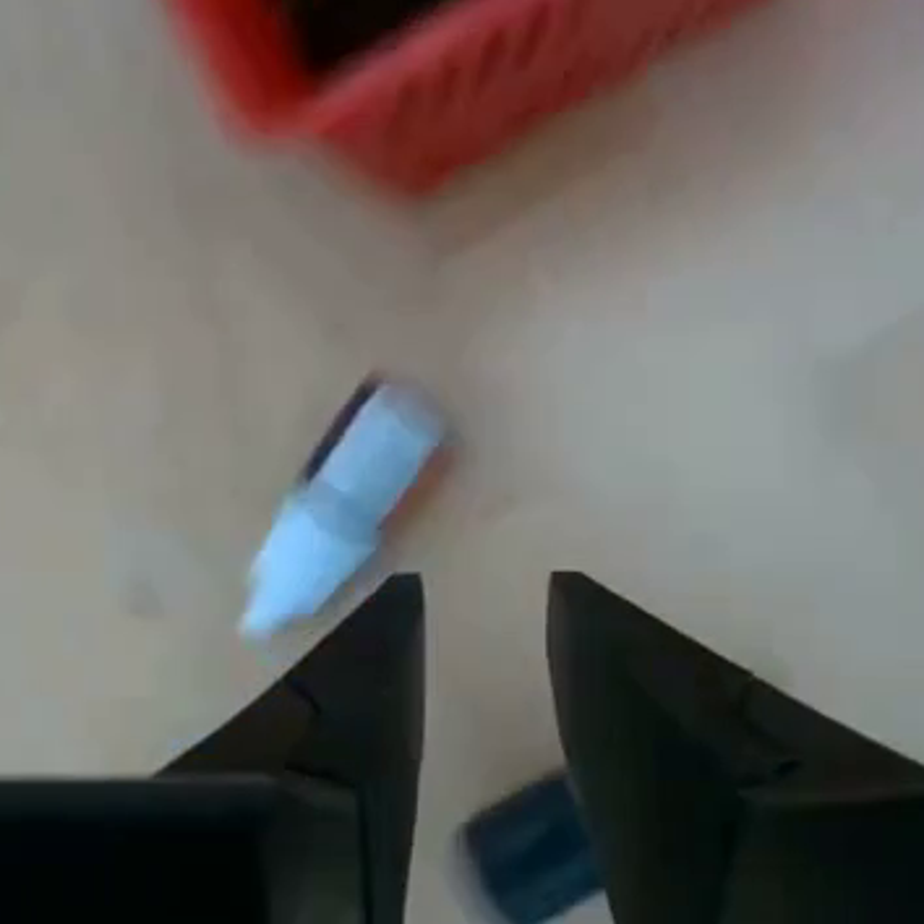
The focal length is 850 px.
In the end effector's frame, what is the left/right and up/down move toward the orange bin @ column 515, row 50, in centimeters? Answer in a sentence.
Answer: Move the gripper 0.6 cm right and 6.8 cm up.
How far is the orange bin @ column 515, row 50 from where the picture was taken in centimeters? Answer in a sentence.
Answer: The depth is 11.7 cm.
